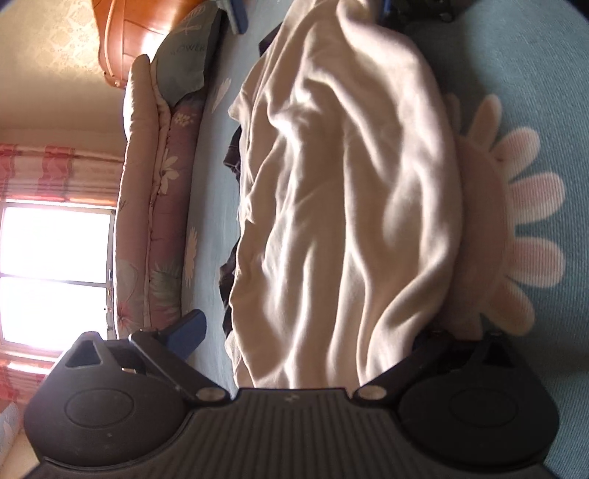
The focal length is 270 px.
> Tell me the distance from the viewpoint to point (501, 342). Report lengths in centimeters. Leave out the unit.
7.4
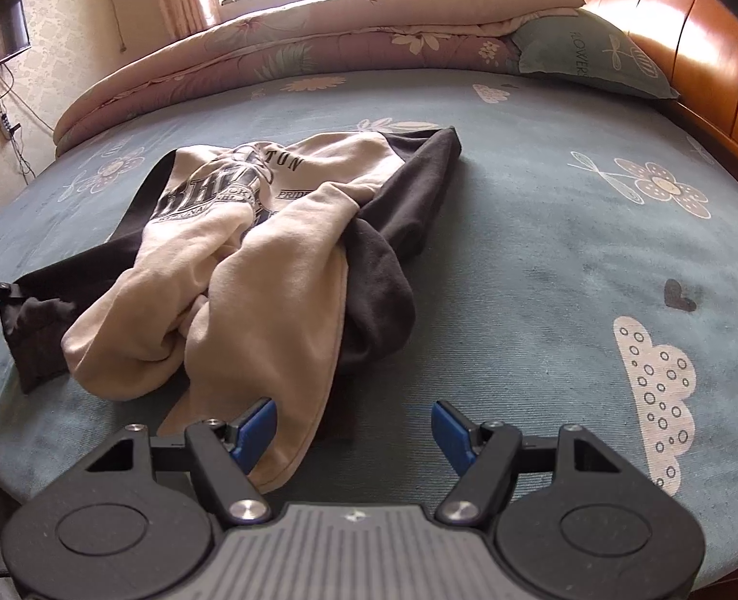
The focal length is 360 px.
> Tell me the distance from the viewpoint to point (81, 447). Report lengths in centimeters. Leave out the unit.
18.7
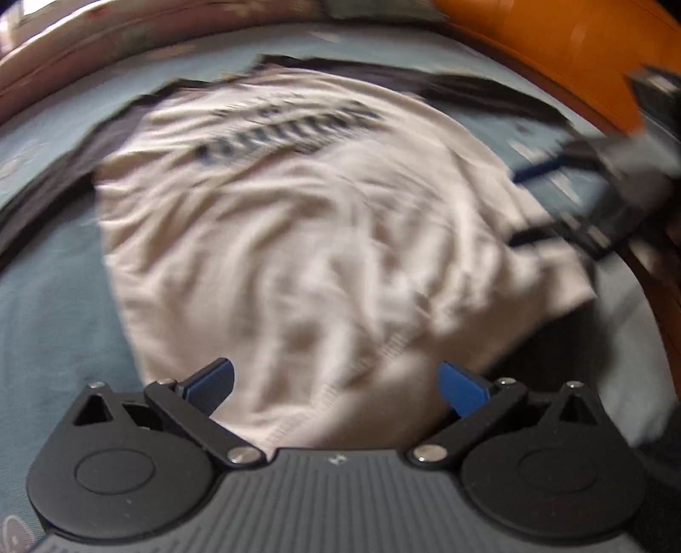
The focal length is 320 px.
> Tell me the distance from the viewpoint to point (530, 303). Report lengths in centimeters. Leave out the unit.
23.3
